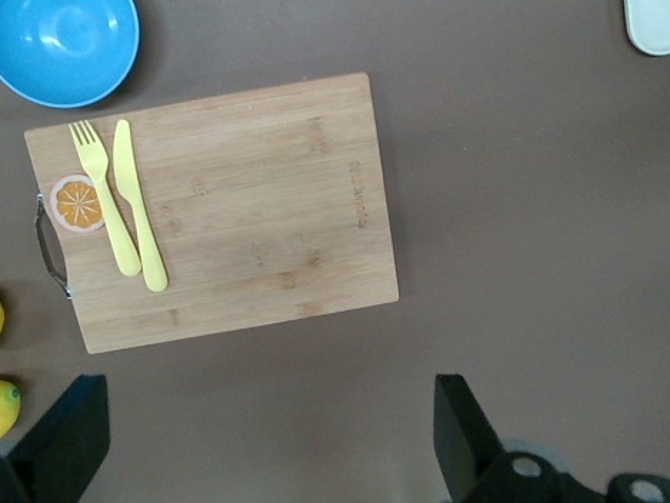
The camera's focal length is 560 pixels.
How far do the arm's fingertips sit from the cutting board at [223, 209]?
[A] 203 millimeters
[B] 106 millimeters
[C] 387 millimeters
[C]
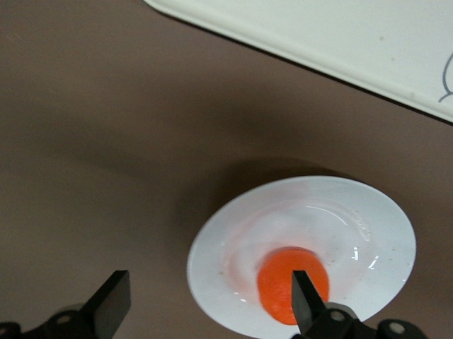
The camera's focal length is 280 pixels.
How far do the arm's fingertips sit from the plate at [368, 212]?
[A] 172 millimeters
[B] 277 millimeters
[A]
